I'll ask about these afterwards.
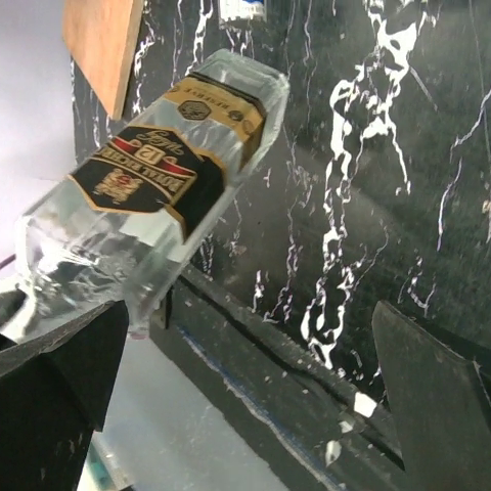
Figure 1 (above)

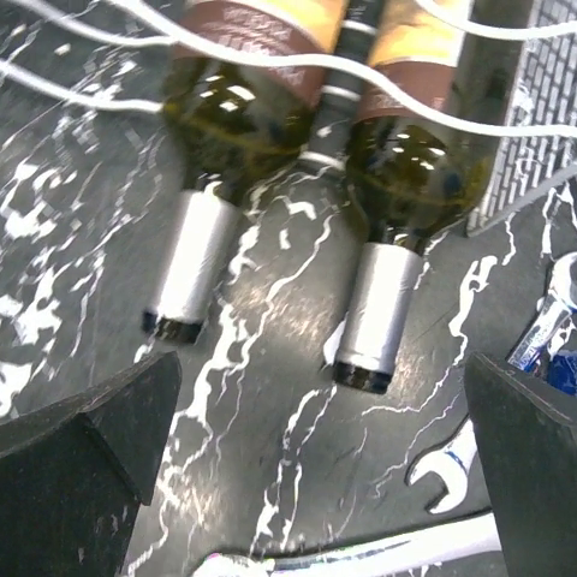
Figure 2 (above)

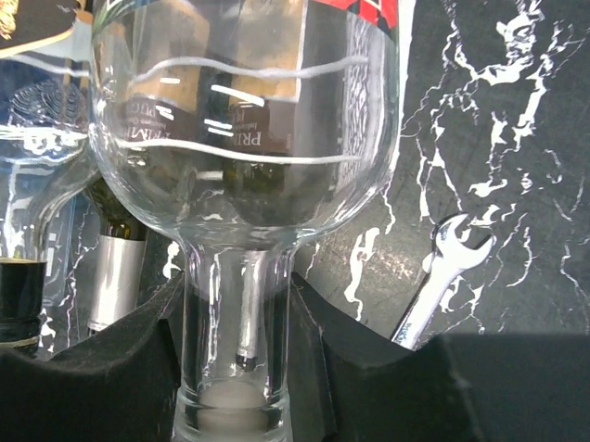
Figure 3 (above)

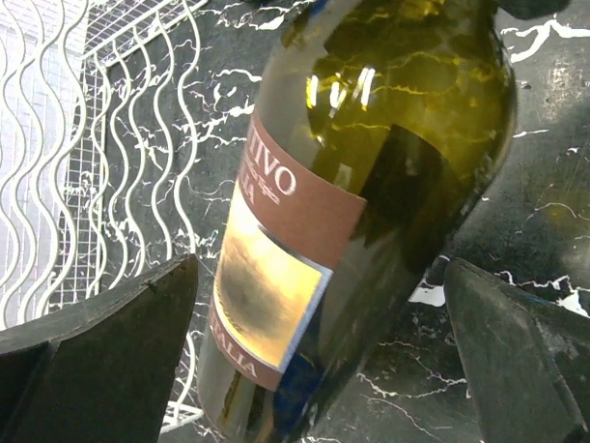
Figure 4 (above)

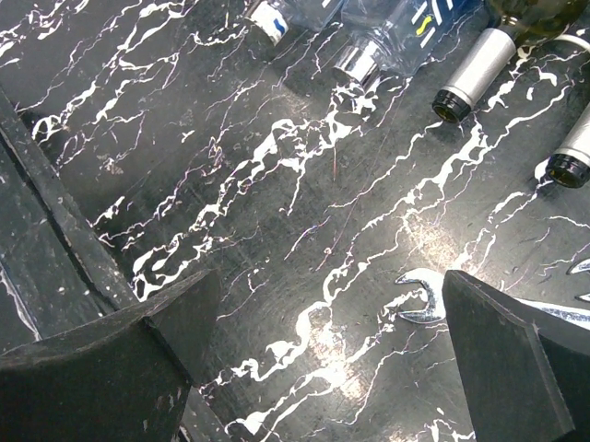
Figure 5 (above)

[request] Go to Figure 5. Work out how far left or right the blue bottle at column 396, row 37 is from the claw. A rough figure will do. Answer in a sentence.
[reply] Laterally, the blue bottle at column 396, row 37 lies away from the gripper tips by 2 in right.
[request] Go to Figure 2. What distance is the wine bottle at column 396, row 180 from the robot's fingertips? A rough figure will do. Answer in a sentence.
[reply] The separation between the fingertips and the wine bottle at column 396, row 180 measures 5 in.
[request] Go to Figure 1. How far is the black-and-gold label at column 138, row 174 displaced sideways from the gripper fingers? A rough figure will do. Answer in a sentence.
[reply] I need to move sideways to line up with the black-and-gold label at column 138, row 174, and the move is 2 in left.
